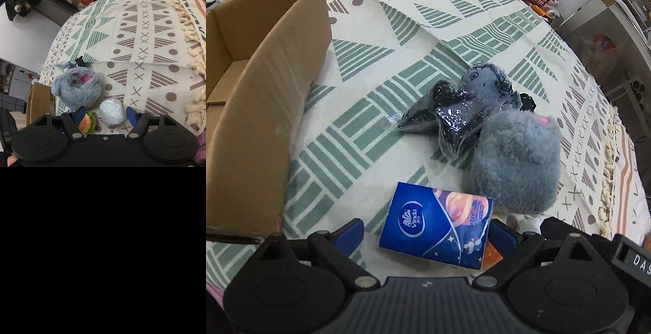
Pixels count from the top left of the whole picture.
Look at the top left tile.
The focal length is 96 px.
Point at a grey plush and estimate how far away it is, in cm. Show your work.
Pixel: (77, 87)
Opposite edges: (63, 73), (95, 102)
Apparent span = sqrt((95 - 63)^2 + (102 - 73)^2) = 43 px
Actual span ≈ 8.0 cm
Depth = focal length * actual span / apparent span = 96 * 8.0 / 43 = 17.9 cm
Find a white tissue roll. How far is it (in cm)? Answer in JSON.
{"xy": [112, 112], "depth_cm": 14.8}
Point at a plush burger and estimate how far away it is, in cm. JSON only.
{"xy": [87, 123], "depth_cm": 17.0}
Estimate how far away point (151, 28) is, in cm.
17.1
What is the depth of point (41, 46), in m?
1.162
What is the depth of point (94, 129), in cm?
18.5
